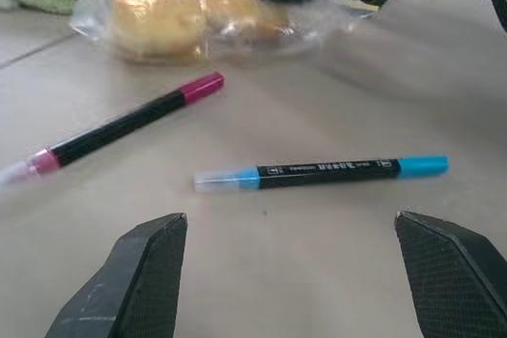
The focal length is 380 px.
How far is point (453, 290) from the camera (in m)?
0.07
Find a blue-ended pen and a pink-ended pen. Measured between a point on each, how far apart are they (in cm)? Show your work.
Blue-ended pen: pixel (259, 177), depth ≈ 19.3 cm
Pink-ended pen: pixel (50, 159), depth ≈ 18.7 cm
Difference across the image ≈ 10.3 cm
Depth difference = 19.3 - 18.7 = 0.6 cm
Straight-line distance = sqrt(difference across the image^2 + depth difference^2) = sqrt(10.3^2 + 0.6^2) = 10.3 cm
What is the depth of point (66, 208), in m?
0.17
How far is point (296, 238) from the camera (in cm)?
17.9
